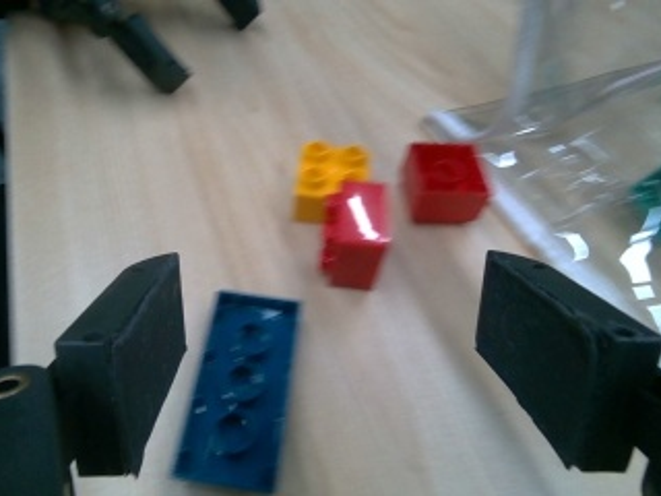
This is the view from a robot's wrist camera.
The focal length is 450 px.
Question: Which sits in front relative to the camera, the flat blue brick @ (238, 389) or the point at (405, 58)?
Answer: Pretty sure it's the flat blue brick @ (238, 389).

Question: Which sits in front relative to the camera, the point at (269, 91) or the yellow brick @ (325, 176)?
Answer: Pretty sure it's the yellow brick @ (325, 176).

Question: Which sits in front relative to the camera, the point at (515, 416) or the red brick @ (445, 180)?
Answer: Pretty sure it's the point at (515, 416).

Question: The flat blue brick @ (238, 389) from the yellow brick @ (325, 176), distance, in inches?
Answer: Roughly 3.6 inches in a straight line.

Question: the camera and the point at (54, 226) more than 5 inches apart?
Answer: yes

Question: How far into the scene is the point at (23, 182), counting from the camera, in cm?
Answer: I'd say 19.8 centimeters.

